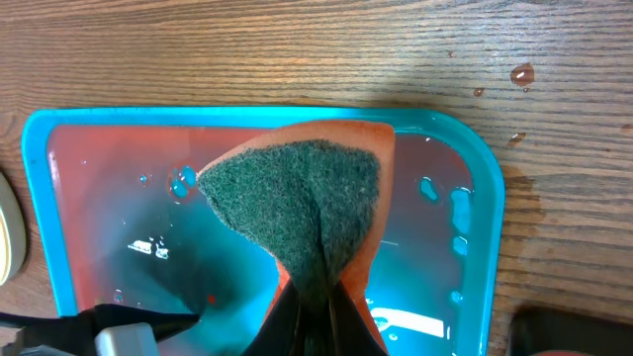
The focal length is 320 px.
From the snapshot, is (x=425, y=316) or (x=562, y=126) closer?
(x=562, y=126)

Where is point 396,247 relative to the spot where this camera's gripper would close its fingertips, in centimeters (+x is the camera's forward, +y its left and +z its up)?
(11.2, -5.3, -1.1)

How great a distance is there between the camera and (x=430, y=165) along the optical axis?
0.615 ft

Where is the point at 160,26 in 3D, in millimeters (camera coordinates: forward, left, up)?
(241, 116, 114)

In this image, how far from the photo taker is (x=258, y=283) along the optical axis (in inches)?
10.00

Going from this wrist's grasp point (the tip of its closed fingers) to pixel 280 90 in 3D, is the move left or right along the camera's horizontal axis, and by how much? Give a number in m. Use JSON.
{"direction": "left", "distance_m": 0.022}

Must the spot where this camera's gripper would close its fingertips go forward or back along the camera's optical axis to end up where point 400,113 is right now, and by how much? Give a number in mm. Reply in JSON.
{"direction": "forward", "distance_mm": 90}

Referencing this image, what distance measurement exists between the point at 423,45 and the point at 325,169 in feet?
0.429

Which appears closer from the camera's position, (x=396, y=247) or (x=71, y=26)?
(x=396, y=247)

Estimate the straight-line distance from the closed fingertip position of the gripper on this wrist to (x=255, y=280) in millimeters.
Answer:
173

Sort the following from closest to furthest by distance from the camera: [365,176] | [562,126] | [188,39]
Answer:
[365,176] < [562,126] < [188,39]

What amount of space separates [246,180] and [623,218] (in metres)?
0.190

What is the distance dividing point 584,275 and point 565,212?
37mm

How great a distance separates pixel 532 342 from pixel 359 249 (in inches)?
5.80

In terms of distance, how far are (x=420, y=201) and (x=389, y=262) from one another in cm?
4.7

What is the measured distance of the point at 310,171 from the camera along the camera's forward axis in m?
0.085

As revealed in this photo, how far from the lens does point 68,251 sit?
345 mm

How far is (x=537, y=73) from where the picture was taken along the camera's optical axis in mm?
161

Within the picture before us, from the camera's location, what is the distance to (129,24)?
0.252 metres

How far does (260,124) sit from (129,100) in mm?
131

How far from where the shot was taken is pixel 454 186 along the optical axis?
0.608 feet

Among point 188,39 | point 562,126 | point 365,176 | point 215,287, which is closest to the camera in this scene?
point 365,176

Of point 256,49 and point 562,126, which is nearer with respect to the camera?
point 562,126

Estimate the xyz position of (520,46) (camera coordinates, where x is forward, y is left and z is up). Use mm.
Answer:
(161, -105, 66)

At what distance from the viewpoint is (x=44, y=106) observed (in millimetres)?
313

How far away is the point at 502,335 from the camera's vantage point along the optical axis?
0.640ft

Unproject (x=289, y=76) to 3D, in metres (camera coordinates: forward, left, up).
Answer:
(0.211, 0.016, 0.066)
